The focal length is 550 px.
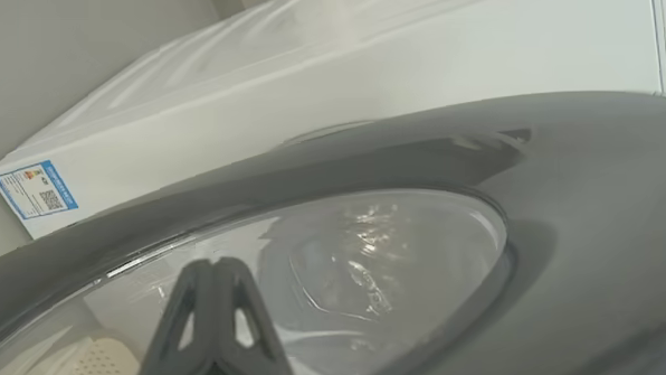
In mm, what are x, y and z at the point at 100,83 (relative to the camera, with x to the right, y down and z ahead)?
(-376, -169, 835)

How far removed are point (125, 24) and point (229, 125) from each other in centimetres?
56.0

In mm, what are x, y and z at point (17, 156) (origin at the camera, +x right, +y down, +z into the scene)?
(-374, -36, 595)

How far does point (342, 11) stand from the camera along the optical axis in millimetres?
565

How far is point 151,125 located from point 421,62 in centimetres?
26.1

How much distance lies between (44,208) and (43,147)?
8.3 centimetres

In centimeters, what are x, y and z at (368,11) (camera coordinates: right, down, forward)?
(3.2, -16.4, 52.1)

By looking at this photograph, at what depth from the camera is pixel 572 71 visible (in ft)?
1.344

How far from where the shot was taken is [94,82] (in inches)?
32.24

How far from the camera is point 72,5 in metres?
0.802

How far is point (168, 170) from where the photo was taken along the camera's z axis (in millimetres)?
537

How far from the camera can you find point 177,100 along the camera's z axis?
52.1 centimetres

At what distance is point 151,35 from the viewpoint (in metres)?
0.988

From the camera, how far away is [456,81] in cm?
43.1

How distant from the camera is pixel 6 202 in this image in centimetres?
63.9

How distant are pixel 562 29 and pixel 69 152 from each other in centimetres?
47.3
